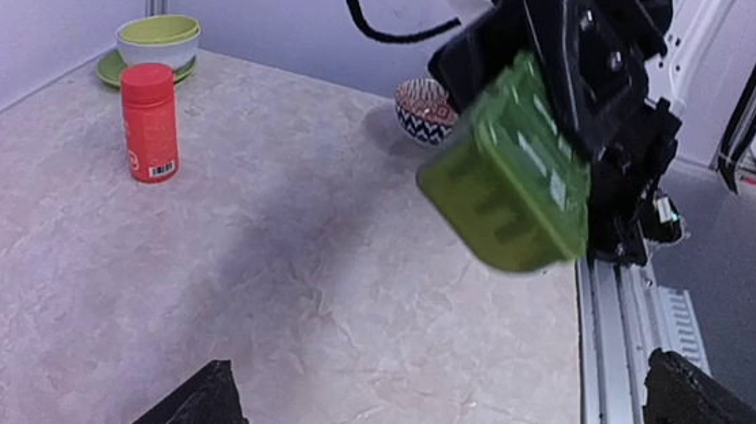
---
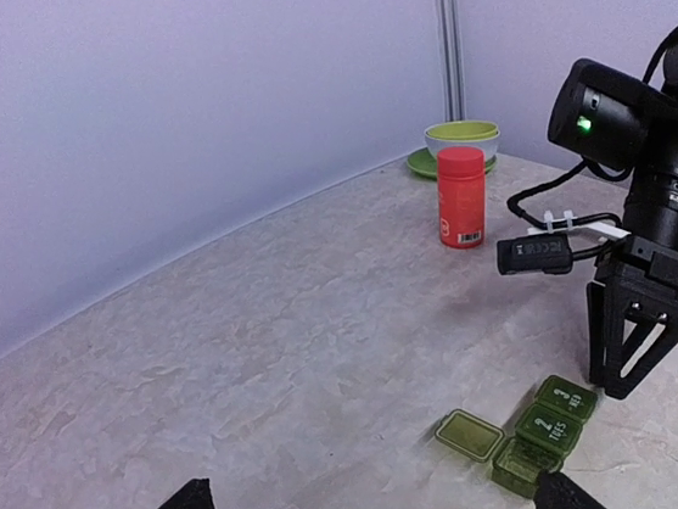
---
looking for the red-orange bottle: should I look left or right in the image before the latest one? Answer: Left
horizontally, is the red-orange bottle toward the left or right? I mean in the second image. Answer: Right
